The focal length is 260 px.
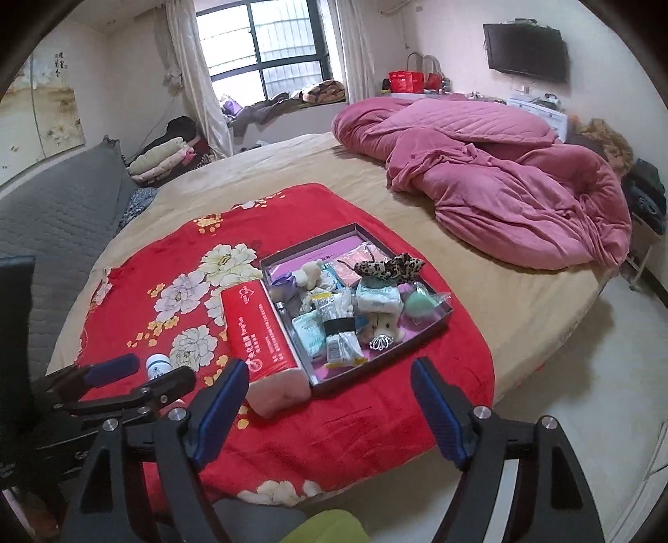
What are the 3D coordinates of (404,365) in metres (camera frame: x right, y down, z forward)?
(0.098, 0.099, 0.324)

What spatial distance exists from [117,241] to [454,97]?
1741mm

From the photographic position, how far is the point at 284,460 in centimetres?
25.3

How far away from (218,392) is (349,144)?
116.5 centimetres

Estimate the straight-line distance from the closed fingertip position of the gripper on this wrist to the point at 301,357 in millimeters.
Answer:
244

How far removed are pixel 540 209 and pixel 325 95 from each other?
296.5 cm

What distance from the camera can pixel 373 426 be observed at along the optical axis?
276mm

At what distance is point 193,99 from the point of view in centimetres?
174.1

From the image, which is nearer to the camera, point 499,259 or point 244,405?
point 244,405

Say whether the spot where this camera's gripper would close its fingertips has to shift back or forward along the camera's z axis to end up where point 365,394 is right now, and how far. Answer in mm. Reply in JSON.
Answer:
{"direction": "forward", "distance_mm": 175}

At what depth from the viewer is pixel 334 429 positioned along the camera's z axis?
276 millimetres

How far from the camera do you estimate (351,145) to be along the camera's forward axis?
1011 millimetres

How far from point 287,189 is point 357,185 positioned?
23.4 cm

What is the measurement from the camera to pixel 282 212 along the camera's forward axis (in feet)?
2.293

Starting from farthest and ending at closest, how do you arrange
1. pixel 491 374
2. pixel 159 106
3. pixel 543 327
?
pixel 159 106 → pixel 543 327 → pixel 491 374

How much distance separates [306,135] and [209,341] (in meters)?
1.740

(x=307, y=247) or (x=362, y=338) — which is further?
(x=307, y=247)

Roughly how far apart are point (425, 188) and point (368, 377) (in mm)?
499

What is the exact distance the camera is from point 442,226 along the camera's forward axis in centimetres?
55.6

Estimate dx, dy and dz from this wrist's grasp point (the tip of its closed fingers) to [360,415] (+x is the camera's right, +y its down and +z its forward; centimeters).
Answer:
(3.3, 11.3, 15.5)

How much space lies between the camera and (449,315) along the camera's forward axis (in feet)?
1.122

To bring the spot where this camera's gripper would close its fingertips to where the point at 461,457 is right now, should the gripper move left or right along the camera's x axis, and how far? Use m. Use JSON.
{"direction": "right", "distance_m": 0.042}

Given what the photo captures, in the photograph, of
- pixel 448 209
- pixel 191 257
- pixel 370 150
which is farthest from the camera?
pixel 370 150

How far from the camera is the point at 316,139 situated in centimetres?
149.8

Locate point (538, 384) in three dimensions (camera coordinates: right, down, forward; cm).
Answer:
(74.4, 33.2, 65.4)

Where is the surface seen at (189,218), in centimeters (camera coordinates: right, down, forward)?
(-54.4, -28.1, 84.8)

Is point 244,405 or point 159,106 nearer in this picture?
point 244,405
